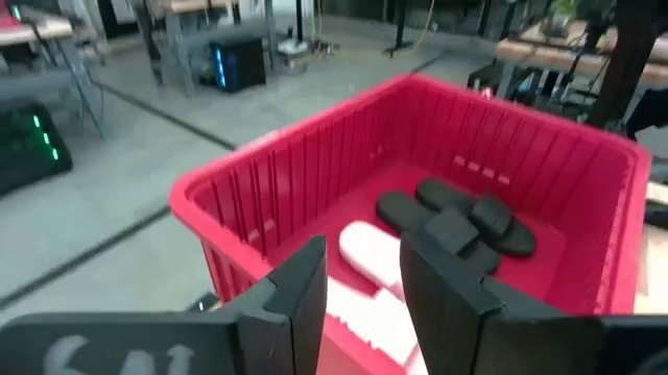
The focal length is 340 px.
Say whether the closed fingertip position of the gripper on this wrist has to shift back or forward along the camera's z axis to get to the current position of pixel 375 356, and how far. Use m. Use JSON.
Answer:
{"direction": "forward", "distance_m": 0.147}

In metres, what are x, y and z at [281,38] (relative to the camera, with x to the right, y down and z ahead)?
(-0.747, -2.077, 4.567)

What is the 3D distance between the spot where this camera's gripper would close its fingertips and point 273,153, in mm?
391

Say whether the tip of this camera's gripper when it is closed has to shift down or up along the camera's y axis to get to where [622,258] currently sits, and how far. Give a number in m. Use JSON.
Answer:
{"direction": "down", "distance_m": 0.051}

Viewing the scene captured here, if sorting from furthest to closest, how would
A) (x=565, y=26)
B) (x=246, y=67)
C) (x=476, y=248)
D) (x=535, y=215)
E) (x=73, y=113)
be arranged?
(x=246, y=67)
(x=73, y=113)
(x=565, y=26)
(x=535, y=215)
(x=476, y=248)

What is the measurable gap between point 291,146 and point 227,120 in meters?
2.68

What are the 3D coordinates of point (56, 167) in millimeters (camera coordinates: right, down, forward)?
(-1861, -157, 2224)

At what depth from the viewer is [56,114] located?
106.25 inches

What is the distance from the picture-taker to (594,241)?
17.25 inches

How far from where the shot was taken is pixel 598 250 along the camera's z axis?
1.303ft

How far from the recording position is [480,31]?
4625mm

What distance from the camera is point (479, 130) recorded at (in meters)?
0.67

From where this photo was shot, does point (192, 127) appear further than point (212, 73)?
No

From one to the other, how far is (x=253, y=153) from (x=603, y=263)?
426mm

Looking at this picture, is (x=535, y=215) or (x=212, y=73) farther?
(x=212, y=73)

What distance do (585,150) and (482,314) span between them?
0.65 meters

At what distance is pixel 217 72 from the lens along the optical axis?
3.36 metres

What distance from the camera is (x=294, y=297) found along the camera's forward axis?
0.06 meters

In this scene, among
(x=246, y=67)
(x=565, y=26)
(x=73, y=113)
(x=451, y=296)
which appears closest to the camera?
(x=451, y=296)

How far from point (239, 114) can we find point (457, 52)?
3391 millimetres

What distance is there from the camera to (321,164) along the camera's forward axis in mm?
585

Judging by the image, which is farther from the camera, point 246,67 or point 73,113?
point 246,67

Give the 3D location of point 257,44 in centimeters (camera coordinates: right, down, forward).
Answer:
(-79.9, -148.3, 340.1)

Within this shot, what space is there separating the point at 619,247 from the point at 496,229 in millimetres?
229

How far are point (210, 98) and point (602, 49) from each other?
3091 millimetres

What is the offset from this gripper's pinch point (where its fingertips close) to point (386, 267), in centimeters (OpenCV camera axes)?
(6.9, 10.1, 42.0)

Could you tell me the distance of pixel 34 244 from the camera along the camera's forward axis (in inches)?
69.63
